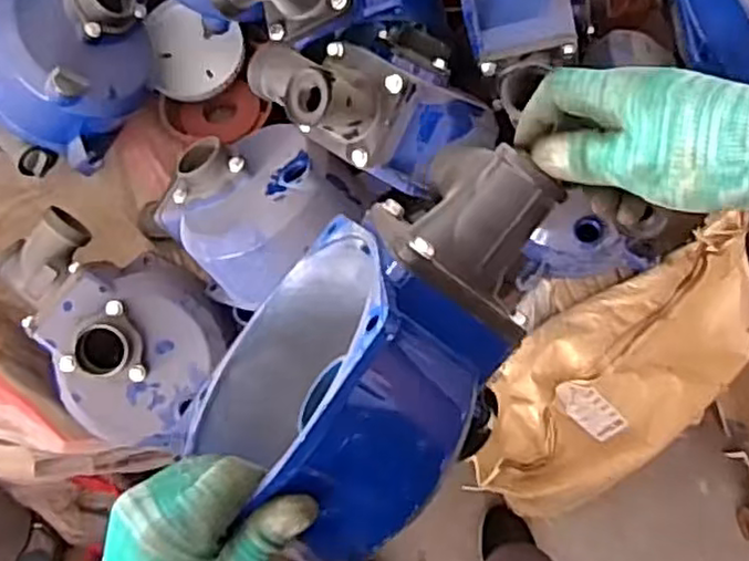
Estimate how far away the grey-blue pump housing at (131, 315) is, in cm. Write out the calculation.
Edges: (1, 260), (220, 363)
Physical size ~ 27.4 cm
Apparent size = sqrt((220 - 1)**2 + (363 - 260)**2) = 242 px
Focal length ~ 740 px
Distance from the camera = focal length * physical size / apparent size = 740 * 27.4 / 242 = 83.8 cm
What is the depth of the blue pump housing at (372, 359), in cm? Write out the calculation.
Edges: (537, 168), (251, 510)
Physical size ~ 30.3 cm
Apparent size = sqrt((537 - 251)**2 + (510 - 168)**2) = 446 px
Distance from the camera = focal length * physical size / apparent size = 740 * 30.3 / 446 = 50.3 cm
